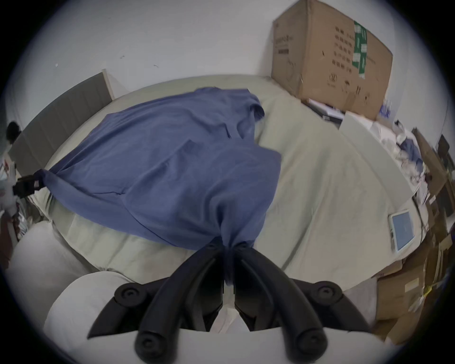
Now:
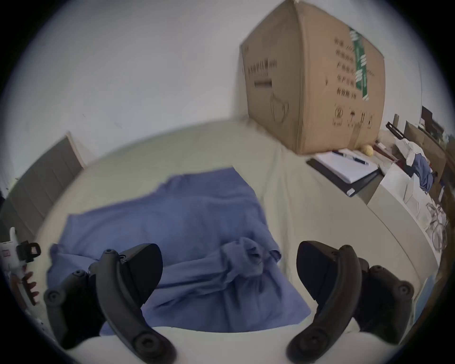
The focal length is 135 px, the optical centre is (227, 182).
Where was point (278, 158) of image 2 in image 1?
[280, 95]
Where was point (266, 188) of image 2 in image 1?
[266, 101]
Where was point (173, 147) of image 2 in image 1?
[206, 82]
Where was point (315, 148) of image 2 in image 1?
[311, 98]
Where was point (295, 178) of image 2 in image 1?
[287, 103]
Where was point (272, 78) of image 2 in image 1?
[289, 48]
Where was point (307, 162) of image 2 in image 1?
[301, 101]
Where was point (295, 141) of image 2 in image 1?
[297, 91]
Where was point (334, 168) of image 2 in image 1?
[318, 107]
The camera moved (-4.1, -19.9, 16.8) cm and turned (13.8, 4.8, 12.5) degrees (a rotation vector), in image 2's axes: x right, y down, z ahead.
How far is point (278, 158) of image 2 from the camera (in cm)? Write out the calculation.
Same point in image 1: (280, 95)
Lens distortion: too large to triangulate
Depth ≈ 36.6 cm
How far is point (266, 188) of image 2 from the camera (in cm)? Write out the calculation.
Same point in image 1: (266, 101)
Lens distortion: too large to triangulate
Depth ≈ 27.8 cm
